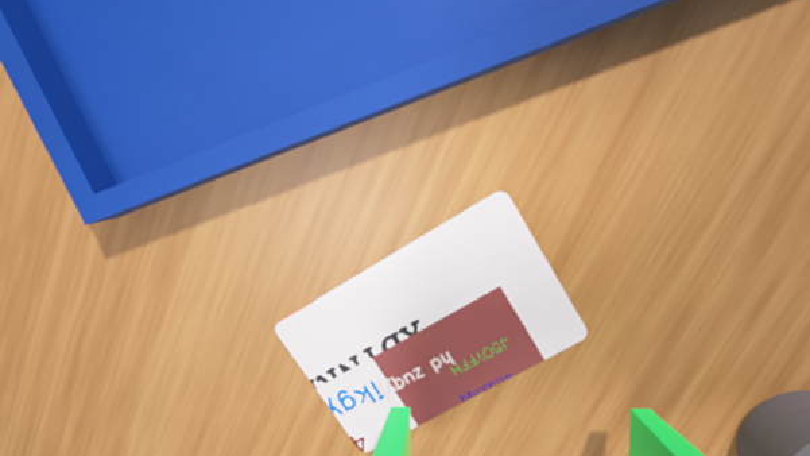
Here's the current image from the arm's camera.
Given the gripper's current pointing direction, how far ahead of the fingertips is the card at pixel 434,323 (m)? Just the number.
0.017
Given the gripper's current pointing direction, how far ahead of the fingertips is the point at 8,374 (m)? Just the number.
0.025
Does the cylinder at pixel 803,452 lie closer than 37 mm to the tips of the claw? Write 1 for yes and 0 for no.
0
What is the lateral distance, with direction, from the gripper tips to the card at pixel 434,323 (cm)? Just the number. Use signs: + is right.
-2.4
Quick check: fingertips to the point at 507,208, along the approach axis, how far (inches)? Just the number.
0.4
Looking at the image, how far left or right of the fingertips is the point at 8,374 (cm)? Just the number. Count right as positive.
-17.2
